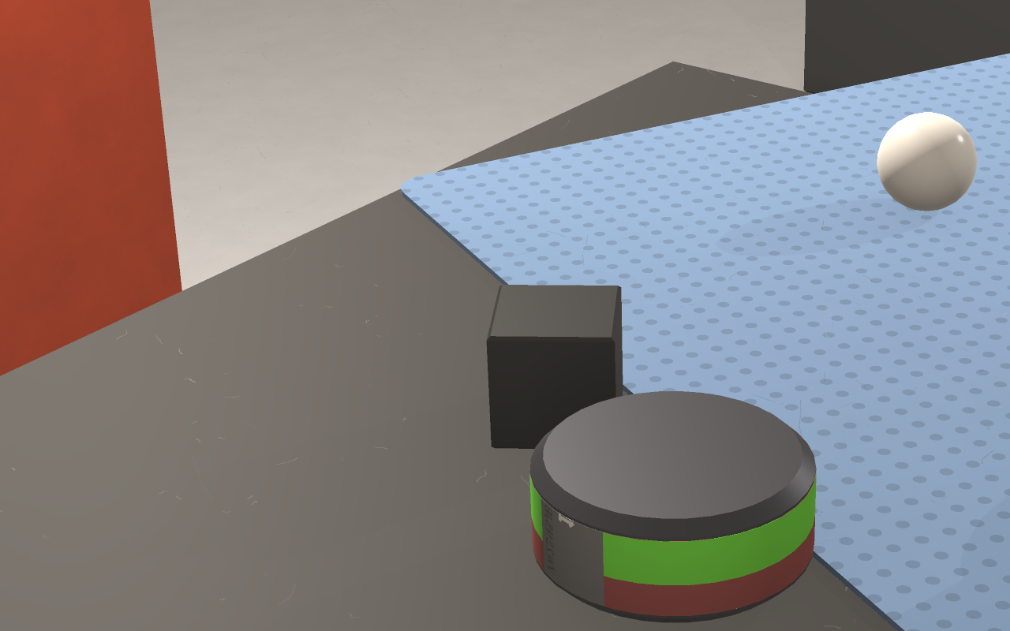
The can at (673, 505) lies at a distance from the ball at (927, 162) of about 30 centimetres.
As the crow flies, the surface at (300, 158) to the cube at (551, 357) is 244 centimetres.
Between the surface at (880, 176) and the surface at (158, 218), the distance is 123 centimetres.
